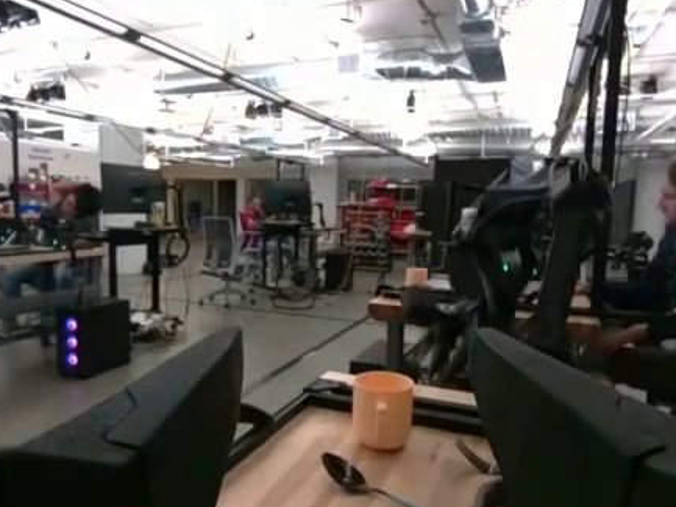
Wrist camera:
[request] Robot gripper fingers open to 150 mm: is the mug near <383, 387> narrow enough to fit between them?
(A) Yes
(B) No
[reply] A
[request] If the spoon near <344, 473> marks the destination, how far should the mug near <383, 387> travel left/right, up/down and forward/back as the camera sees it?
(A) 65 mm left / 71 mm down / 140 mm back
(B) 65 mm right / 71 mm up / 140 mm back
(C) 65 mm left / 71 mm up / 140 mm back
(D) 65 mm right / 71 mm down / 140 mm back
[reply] A
